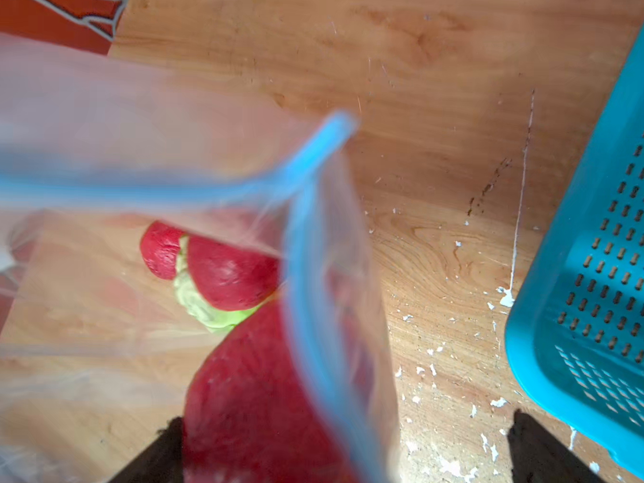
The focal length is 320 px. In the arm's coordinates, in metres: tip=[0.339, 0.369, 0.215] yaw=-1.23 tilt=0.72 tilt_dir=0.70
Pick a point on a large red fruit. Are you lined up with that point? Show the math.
Large red fruit: at (267, 469)
Spot straight below the gripper: (350, 431)
Error right in the image ≈ -0.012 m
Error up in the image ≈ -0.002 m
Image right, in the arm's axes = (cos(yaw), sin(yaw)) = (cos(-1.23), sin(-1.23)) = (0.334, -0.942)
Image up, in the arm's axes = (-sin(yaw), cos(yaw)) = (0.942, 0.334)
Move = error right × image right + error up × image up = -0.012 × (0.334, -0.942) + (-0.002) × (0.942, 0.334) = (-0.006, 0.011) m
Target = tip + move = (0.339, 0.369) + (-0.006, 0.011) = (0.333, 0.380) m
Length of the move = √((-0.006)² + 0.011²) = 0.013 m
Lined up (within 0.02 m)? 0.013 < 0.02, so yes
